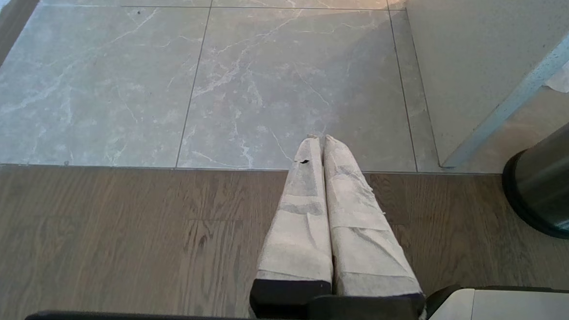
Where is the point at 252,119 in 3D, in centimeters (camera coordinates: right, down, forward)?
(-8.9, -11.1, 87.0)

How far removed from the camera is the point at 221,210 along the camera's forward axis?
2.453 feet

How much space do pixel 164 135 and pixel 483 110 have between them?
75.1 centimetres

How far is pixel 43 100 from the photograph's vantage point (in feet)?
2.96

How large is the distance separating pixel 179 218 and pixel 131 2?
828mm

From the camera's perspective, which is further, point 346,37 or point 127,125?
point 346,37

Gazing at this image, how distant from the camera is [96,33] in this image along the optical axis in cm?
103.2

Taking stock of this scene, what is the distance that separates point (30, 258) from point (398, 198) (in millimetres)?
851

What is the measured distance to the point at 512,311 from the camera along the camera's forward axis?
1.351 ft

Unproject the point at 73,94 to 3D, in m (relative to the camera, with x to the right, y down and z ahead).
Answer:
(-0.607, -0.190, 0.914)

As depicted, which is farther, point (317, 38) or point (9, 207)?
point (317, 38)

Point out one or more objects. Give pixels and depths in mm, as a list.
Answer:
- steel bin (556, 187): 639 mm

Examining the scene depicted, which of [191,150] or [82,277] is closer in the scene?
[82,277]

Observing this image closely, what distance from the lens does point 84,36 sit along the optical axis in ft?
3.36

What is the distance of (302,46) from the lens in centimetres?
99.8

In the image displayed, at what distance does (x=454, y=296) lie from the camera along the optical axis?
0.42 metres

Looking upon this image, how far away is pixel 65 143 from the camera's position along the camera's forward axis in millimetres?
838

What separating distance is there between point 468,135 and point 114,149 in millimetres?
853
